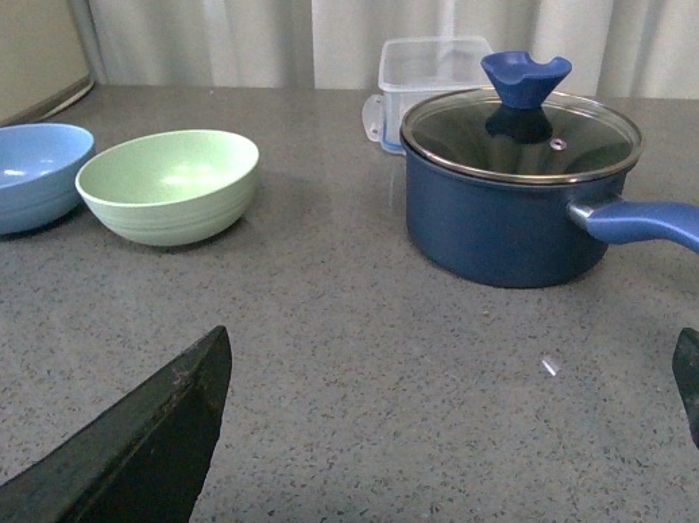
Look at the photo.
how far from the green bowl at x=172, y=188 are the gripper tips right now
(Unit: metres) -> 0.435 meters
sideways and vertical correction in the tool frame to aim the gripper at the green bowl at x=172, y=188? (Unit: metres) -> 0.211 meters left / 0.144 meters down
